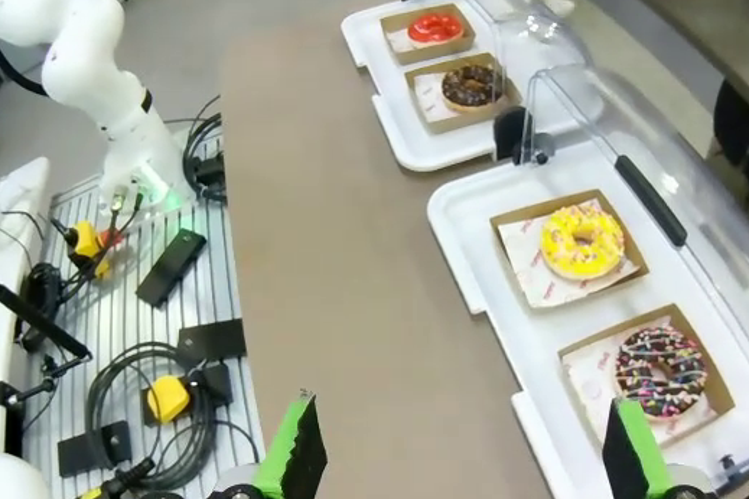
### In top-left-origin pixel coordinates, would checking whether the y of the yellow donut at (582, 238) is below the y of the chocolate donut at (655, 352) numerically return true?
yes

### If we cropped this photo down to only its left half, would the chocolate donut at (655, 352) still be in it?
no

